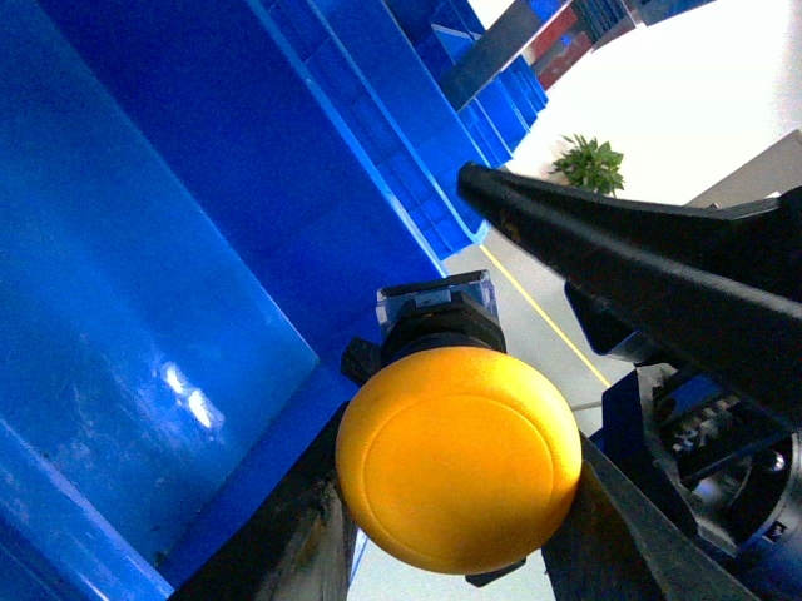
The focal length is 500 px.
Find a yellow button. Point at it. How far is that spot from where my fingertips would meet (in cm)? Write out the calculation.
Where the fingertips would meet: pixel (445, 413), depth ≈ 10.2 cm
Yellow button: pixel (458, 457), depth ≈ 7.3 cm
Ahead = object depth − fingertip depth = 7.3 − 10.2 = -2.9 cm
Right of the fingertips ≈ -0.1 cm
Down from the fingertips ≈ 0.1 cm
Distance = √(ahead² + right² + down²) = √((-2.9)² + (-0.1)² + 0.1²) = 2.9 cm
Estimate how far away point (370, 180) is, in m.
0.400
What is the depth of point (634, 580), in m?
0.064
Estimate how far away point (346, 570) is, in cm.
8.0
